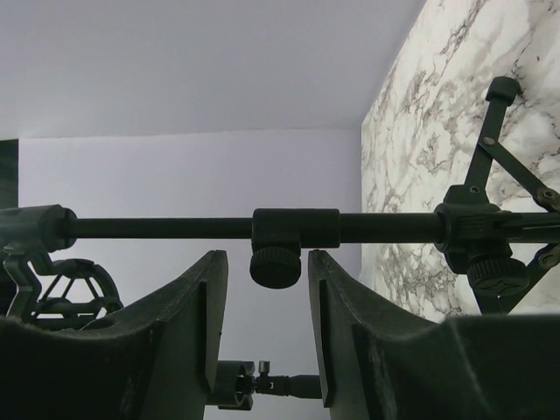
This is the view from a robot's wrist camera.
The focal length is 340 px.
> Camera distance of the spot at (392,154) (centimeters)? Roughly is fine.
53 centimeters
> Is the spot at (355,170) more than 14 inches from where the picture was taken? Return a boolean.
True
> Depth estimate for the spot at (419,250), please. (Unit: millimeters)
401 millimeters
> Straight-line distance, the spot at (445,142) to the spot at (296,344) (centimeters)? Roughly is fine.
66 centimeters
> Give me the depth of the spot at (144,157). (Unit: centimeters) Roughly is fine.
91 centimeters
